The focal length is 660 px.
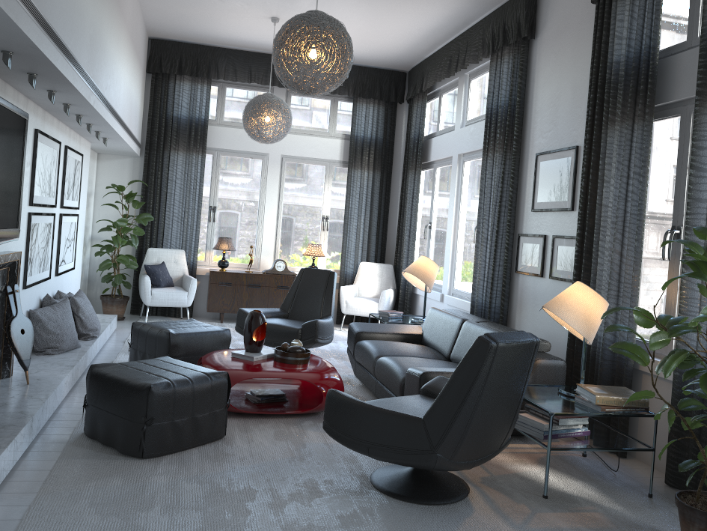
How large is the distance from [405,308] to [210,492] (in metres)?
5.16

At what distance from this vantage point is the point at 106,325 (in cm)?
615

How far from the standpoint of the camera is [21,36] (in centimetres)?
264

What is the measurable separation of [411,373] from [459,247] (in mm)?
3111

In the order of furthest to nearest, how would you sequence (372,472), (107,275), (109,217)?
(109,217) > (107,275) > (372,472)

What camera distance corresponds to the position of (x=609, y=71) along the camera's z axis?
166 inches

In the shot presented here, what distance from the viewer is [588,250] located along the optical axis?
4354 mm

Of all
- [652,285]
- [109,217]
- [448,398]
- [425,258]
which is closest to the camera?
[448,398]

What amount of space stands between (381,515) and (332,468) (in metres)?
0.54

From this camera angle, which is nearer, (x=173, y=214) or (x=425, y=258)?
(x=425, y=258)

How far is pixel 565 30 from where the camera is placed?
496cm

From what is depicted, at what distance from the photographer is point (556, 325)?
4882 mm

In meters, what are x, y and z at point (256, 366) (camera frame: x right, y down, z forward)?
(-0.61, 0.64, 4.22)

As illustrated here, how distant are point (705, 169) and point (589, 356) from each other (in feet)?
4.74

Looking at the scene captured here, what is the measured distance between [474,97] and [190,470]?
4.87 m

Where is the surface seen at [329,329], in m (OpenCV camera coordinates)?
(-0.21, 0.55, 5.70)

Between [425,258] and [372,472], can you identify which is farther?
[425,258]

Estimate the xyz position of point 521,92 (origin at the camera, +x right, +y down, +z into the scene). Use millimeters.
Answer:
(1400, -1438, 5472)

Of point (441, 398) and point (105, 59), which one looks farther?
point (105, 59)

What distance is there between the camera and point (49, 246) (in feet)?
16.8

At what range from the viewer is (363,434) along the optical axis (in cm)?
298

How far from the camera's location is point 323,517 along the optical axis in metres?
2.81

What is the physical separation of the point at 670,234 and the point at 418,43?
13.9 ft
